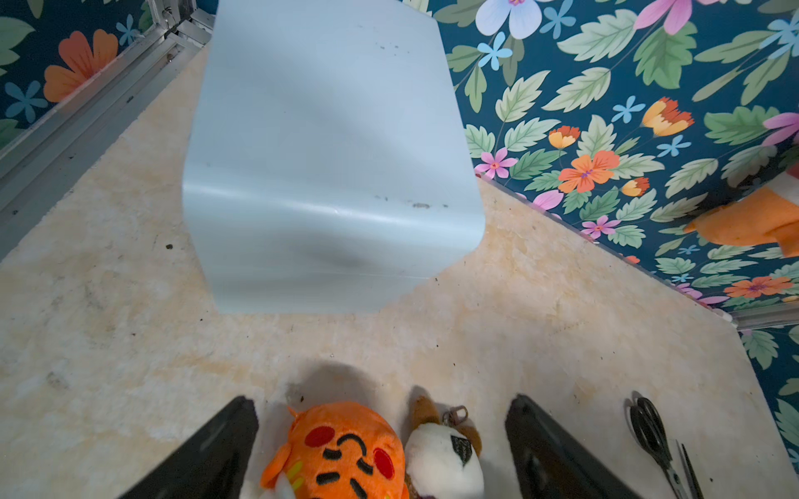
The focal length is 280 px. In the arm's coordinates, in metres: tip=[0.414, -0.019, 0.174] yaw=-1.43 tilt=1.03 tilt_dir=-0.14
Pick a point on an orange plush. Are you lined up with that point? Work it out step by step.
Orange plush: pixel (342, 453)
Where the gripper would land, going straight down: (311, 412)
Offset right in the image ≈ 0.017 m
Offset up in the image ≈ -0.022 m
Image right, in the arm's axes = (cos(yaw), sin(yaw)) = (cos(-1.43), sin(-1.43)) = (0.140, -0.990)
Image up, in the arm's axes = (-sin(yaw), cos(yaw)) = (0.990, 0.140)
Move = offset right × image right + offset up × image up = 0.017 × (0.140, -0.990) + (-0.022) × (0.990, 0.140) = (-0.019, -0.020) m
Goal = tip + move = (0.414, -0.019) + (-0.019, -0.020) = (0.395, -0.039) m
Distance to move = √((-0.019)² + (-0.020)²) = 0.028 m
Lined up (within 0.02 m)? 0.028 ≥ 0.02, so no
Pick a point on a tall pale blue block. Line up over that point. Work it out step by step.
Tall pale blue block: pixel (328, 151)
Where the gripper would land, going straight down: (311, 412)
Offset right in the image ≈ -0.032 m, after correcting for the viewing angle (in raw pixels, the point is right of the landing spot)
Offset up in the image ≈ 0.090 m
Image right, in the arm's axes = (cos(yaw), sin(yaw)) = (cos(-1.43), sin(-1.43)) = (0.140, -0.990)
Image up, in the arm's axes = (-sin(yaw), cos(yaw)) = (0.990, 0.140)
Move = offset right × image right + offset up × image up = -0.032 × (0.140, -0.990) + 0.090 × (0.990, 0.140) = (0.085, 0.044) m
Goal = tip + move = (0.414, -0.019) + (0.085, 0.044) = (0.499, 0.025) m
Distance to move = √(0.085² + 0.044²) = 0.096 m
Lined up to begin with (within 0.02 m)? 0.096 ≥ 0.02, so no
